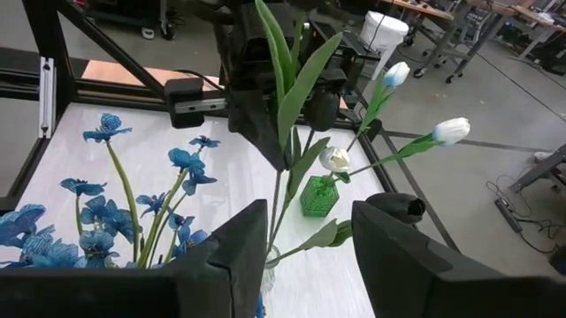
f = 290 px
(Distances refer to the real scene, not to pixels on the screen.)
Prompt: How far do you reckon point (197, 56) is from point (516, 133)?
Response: The distance from point (197, 56) to point (516, 133) is 3.5 meters.

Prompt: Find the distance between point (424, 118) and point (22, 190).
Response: The distance separating point (424, 118) and point (22, 190) is roughly 3.0 meters.

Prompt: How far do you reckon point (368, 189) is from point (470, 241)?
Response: The actual distance between point (368, 189) and point (470, 241) is close to 1.6 meters.

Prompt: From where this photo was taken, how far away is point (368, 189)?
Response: The estimated depth of point (368, 189) from the camera is 0.7 meters.

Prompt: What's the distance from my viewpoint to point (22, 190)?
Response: The scene depth at point (22, 190) is 0.5 meters.

